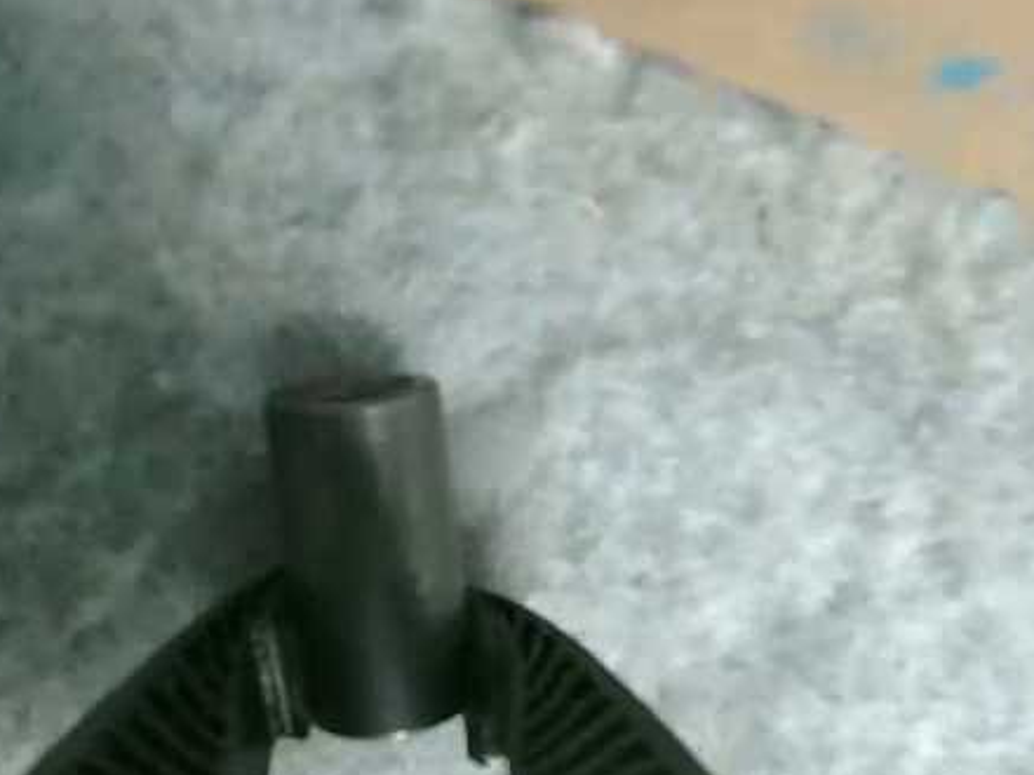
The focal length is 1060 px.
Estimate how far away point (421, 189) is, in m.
0.121
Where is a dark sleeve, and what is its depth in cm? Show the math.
Position in the image: (356, 522)
Opposite edges: (290, 566), (459, 540)
Apparent span = √((459 - 290)² + (566 - 540)²) = 171 px
Actual span ≈ 1.8 cm
Distance = focal length × actual span / apparent span = 1060 × 1.8 / 171 = 11.2 cm
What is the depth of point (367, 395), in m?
0.104
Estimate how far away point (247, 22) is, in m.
0.120
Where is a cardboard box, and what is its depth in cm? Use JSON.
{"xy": [840, 15], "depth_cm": 9.6}
